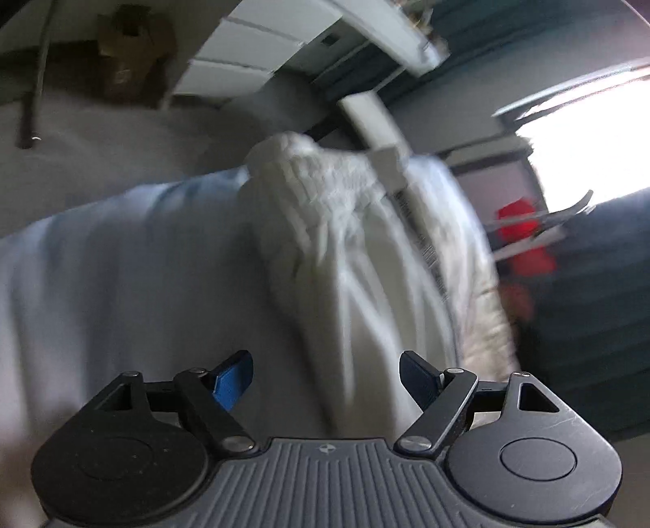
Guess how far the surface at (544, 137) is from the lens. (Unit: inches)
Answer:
49.7 inches.
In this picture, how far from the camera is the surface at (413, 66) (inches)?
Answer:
47.0 inches.
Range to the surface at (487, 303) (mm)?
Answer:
595 millimetres.
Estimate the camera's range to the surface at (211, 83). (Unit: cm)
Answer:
77.8 centimetres.
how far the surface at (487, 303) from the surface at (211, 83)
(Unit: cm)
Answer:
103.1 centimetres.
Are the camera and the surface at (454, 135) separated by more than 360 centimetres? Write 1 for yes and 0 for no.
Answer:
0
